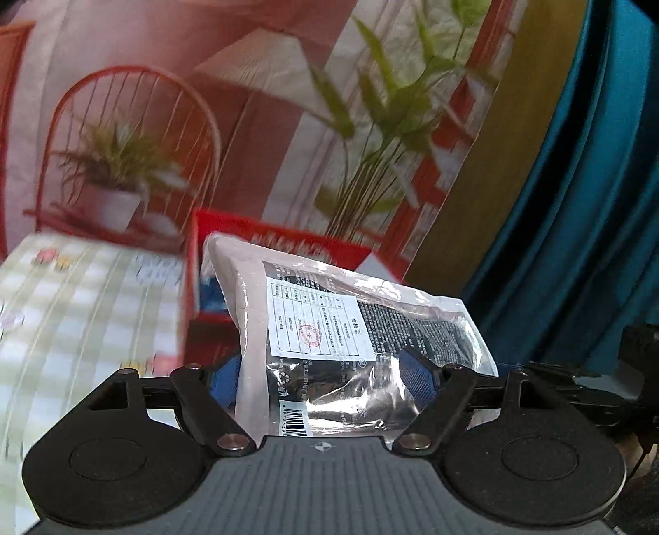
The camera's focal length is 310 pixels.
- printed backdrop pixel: x=255, y=124
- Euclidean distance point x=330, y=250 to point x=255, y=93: 0.308 metres
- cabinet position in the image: cabinet not visible
